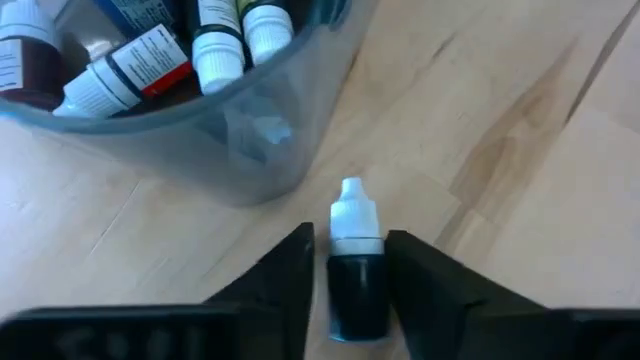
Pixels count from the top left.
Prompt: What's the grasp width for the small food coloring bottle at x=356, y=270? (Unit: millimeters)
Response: It measures about 17 millimeters.

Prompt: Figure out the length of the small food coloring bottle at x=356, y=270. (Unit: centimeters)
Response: Maybe 5.4 centimeters.

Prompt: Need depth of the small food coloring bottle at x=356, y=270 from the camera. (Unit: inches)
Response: Estimated at 3.8 inches.

